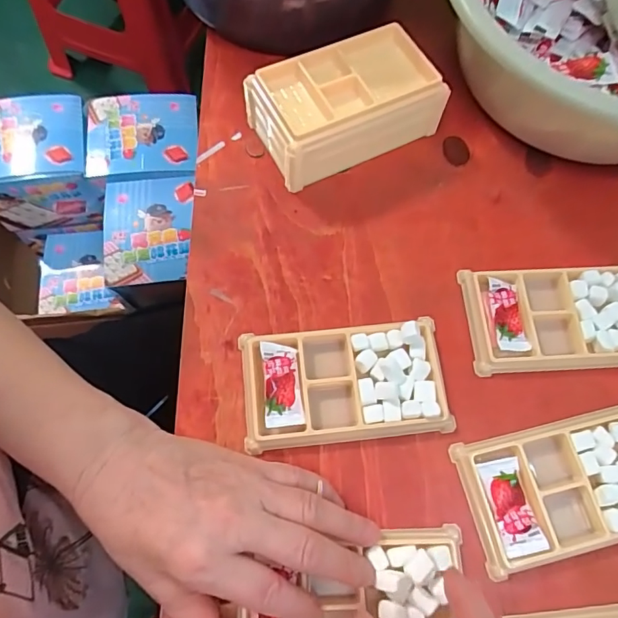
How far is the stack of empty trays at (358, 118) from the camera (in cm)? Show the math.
Endpoints: (259, 139), (433, 65)
Physical size ~ 15.0 cm
Apparent size = sqrt((433 - 259)**2 + (139 - 65)**2) = 189 px
Focal length ~ 480 px
Distance from the camera = focal length * physical size / apparent size = 480 * 15.0 / 189 = 38.1 cm
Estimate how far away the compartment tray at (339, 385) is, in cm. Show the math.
Endpoints: (244, 394), (443, 375)
Physical size ~ 13.5 cm
Apparent size = sqrt((443 - 244)**2 + (394 - 375)**2) = 200 px
Distance from the camera = focal length * physical size / apparent size = 480 * 13.5 / 200 = 32.4 cm
